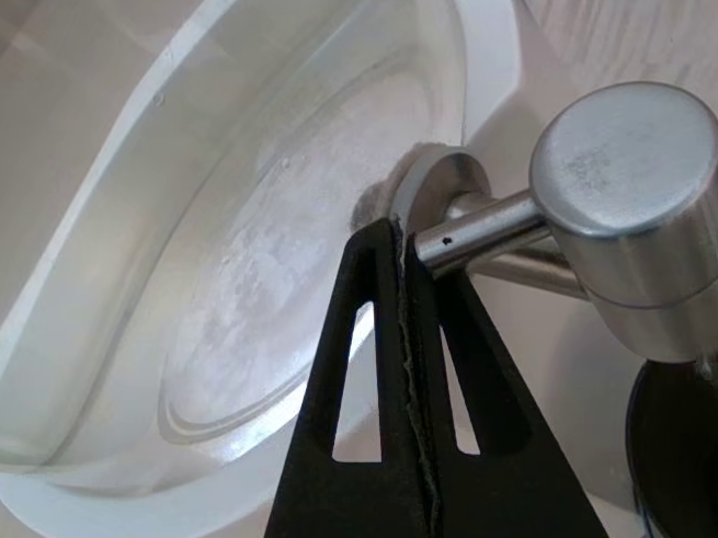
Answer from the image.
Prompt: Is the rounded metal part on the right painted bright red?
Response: No, it is plain silver-coloured metal.

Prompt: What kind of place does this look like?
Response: A sink area

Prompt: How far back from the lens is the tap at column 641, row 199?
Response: 9.0 cm

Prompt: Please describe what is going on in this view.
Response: A black gripper with cut-out fingers reaches toward the handle of a silver metal tap. Behind it is a pale, translucent plastic tub with a rounded shape. The surroundings are mostly white and light grey.

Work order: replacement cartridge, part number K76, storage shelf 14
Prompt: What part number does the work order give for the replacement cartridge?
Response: The part number is K76.

